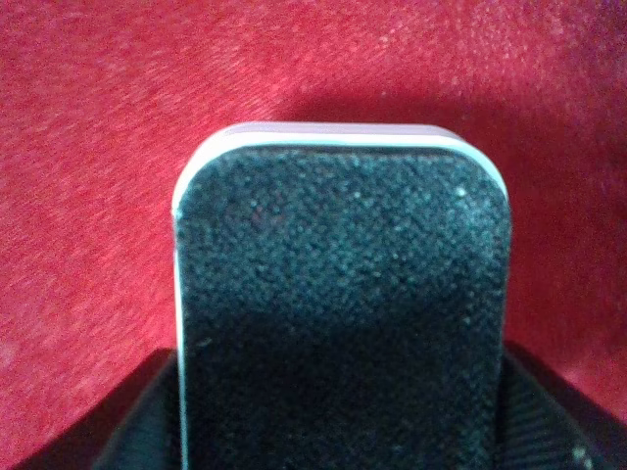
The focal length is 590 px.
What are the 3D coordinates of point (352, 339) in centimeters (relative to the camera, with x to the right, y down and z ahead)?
(0.7, 1.8, 10.0)

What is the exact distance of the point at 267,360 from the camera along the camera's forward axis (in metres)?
0.100

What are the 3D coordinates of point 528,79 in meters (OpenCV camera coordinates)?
(0.049, -0.034, 0.137)

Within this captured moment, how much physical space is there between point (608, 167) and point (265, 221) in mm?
93

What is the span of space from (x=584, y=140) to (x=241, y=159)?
0.293ft

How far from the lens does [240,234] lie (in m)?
0.096

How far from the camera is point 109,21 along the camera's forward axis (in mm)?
132

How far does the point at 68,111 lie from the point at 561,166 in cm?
11.7

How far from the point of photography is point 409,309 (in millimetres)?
99

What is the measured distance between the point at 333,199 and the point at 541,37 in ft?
0.233

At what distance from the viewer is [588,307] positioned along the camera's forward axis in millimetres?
158

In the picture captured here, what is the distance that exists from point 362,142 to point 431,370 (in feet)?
0.132

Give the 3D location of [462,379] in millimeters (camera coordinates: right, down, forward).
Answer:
(25, 25, 102)

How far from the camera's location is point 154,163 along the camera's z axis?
14.5 cm

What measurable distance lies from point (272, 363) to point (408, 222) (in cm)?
3.3

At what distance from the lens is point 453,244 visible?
9.7cm

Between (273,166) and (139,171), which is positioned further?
(139,171)

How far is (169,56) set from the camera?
0.135 metres

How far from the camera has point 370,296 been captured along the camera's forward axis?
99 mm

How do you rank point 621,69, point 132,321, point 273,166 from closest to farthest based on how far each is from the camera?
1. point 273,166
2. point 621,69
3. point 132,321

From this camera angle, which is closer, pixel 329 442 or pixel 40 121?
pixel 329 442

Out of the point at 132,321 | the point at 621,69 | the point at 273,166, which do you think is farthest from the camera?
the point at 132,321

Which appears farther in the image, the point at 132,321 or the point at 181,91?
the point at 132,321
